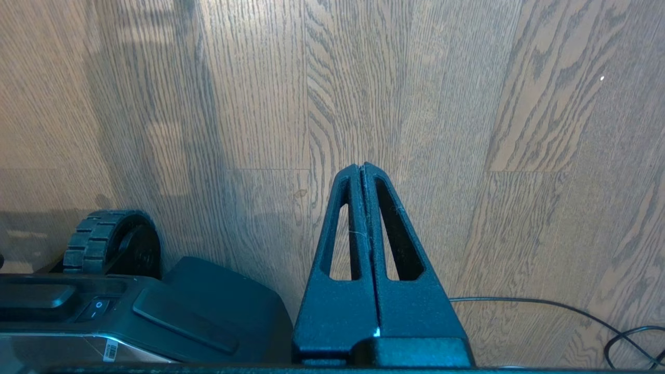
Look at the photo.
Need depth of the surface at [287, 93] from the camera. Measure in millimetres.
About 434 millimetres.

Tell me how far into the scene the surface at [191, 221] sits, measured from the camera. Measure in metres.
About 0.531 metres.

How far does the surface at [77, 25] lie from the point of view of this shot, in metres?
About 0.402 metres.

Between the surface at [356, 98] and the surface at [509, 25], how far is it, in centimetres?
About 19.6 centimetres.

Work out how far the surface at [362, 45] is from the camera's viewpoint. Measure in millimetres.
About 403 millimetres.

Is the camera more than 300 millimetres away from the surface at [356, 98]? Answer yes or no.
Yes.

